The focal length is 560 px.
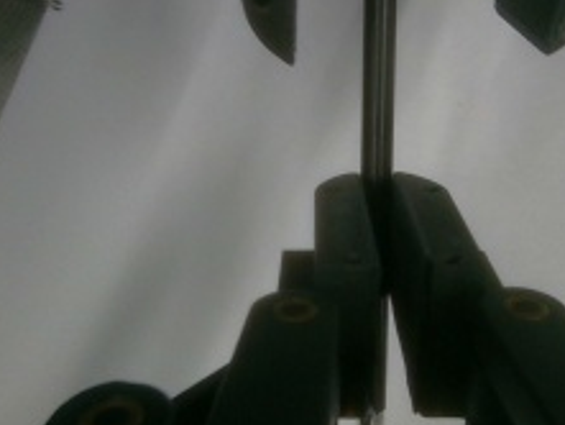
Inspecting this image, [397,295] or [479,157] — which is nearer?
[397,295]

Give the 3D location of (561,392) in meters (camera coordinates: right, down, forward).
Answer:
(0.027, 0.018, 0.054)

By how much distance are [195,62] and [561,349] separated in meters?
0.12

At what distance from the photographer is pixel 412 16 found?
15.4 centimetres

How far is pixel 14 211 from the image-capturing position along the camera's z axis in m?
0.16

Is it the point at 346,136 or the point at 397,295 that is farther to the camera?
the point at 346,136

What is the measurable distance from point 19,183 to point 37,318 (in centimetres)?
4.0

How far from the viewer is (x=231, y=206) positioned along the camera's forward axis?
0.538ft

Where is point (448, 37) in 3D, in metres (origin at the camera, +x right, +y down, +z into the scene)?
(0.048, -0.051, 0.156)

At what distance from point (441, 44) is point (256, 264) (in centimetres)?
8.4

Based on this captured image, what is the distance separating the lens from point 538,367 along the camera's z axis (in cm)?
5.7

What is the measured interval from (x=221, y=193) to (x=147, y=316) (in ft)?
0.14

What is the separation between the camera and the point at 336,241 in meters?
0.08

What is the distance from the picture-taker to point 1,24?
213 millimetres

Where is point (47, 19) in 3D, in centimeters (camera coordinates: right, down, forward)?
(-6.3, -5.3, 15.3)

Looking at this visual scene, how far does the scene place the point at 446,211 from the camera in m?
0.09

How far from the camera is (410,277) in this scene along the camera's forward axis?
3.21 inches

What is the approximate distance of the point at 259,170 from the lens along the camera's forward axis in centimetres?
16.2

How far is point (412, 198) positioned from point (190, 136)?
0.09 metres
